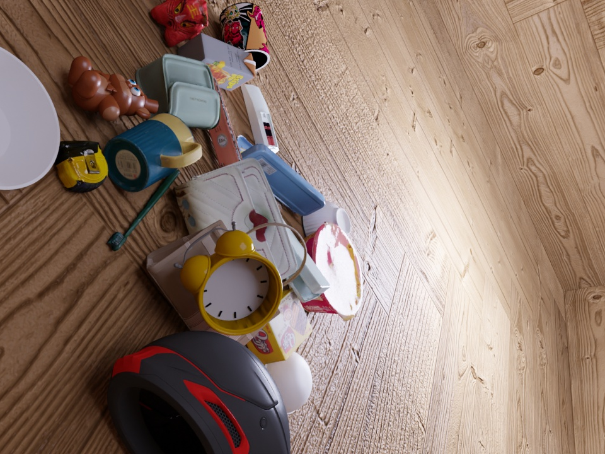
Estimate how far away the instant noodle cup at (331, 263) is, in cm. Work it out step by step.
Edge pixels: (336, 224), (331, 313)
Actual size ≈ 16.8 cm
Size in pixels = √((336 - 331)² + (313 - 224)²) = 89 px
Focal length ≈ 580 px
Distance = focal length × actual size / size in pixels = 580 × 16.8 / 89 = 109.5 cm
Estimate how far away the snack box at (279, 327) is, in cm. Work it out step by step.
Edge pixels: (301, 304), (261, 361)
Actual size ≈ 11.4 cm
Size in pixels = √((301 - 261)² + (361 - 304)²) = 70 px
Distance = focal length × actual size / size in pixels = 580 × 11.4 / 70 = 94.5 cm
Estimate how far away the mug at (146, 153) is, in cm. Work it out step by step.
Edge pixels: (108, 175), (191, 132)
Actual size ≈ 12.9 cm
Size in pixels = √((191 - 108)² + (175 - 132)²) = 93 px
Distance = focal length × actual size / size in pixels = 580 × 12.9 / 93 = 80.5 cm
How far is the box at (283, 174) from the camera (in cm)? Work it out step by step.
Edge pixels: (238, 137), (320, 209)
Actual size ≈ 20.2 cm
Size in pixels = √((320 - 238)² + (209 - 137)²) = 109 px
Distance = focal length × actual size / size in pixels = 580 × 20.2 / 109 = 107.5 cm
